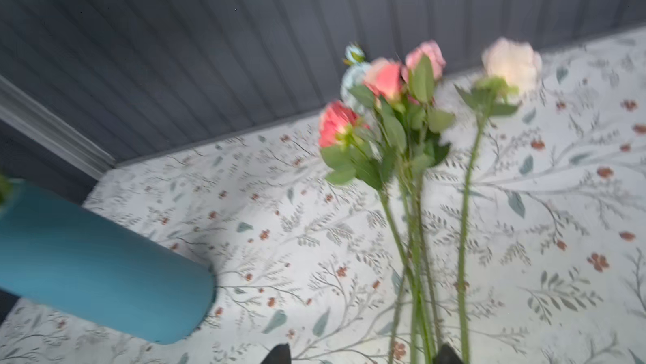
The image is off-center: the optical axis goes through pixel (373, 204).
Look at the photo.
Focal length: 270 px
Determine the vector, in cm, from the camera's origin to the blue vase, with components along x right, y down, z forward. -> (-25.4, 4.4, 23.3)
